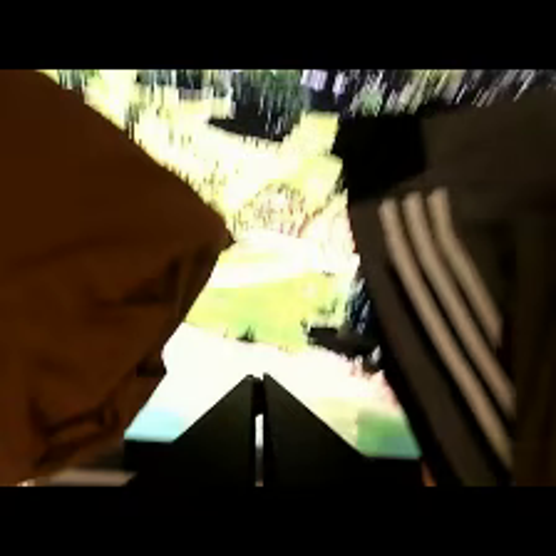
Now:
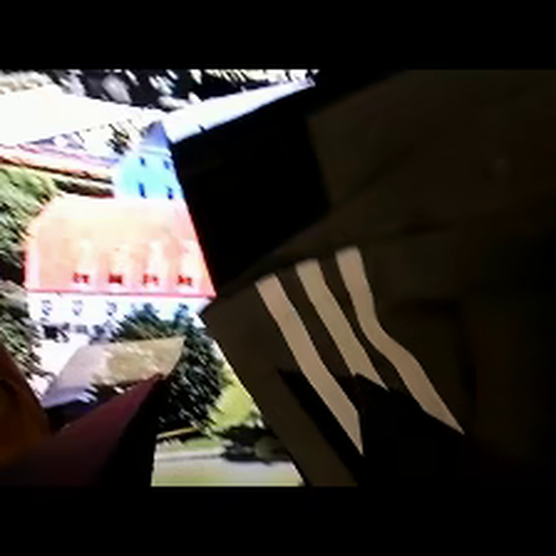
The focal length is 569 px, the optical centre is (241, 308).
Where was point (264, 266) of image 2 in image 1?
[387, 189]
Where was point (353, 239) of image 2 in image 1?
[445, 182]
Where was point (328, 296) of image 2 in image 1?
[426, 212]
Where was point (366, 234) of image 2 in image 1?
[452, 181]
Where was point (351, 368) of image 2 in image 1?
[428, 262]
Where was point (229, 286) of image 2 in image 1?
[364, 197]
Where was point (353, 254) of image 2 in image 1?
[444, 190]
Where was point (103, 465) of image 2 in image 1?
on the gripper
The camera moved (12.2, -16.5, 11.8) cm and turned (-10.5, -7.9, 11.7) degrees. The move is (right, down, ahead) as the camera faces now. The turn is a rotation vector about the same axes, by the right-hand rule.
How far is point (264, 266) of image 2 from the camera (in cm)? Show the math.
Same point in image 1: (387, 189)
Lens distortion: small
Without the rotation = (387, 189) rotated by (10.5, 7.9, -11.7) degrees = (444, 27)
Shift in y = 27 - 266 = -239 px
Pixels from centre = 27 - 308 = -281 px
Depth = (focal length * move down - pixels from centre * move ahead) / shift = (569 * (-16.5) - (-281) * 11.8) / (-239) = (-9388.5 - (-3315.8)) / (-239) = -6072.7 / (-239) = 25.4 cm
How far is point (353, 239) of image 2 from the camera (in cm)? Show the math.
Same point in image 1: (445, 182)
Lens distortion: small
Without the rotation = (445, 182) rotated by (10.5, 7.9, -11.7) degrees = (510, 1)
Shift in y = 1 - 239 = -238 px
Pixels from centre = 1 - 308 = -307 px
Depth = (focal length * move down - pixels from centre * move ahead) / shift = (569 * (-16.5) - (-307) * 11.8) / (-238) = (-9388.5 - (-3622.6)) / (-238) = -5765.9 / (-238) = 24.2 cm
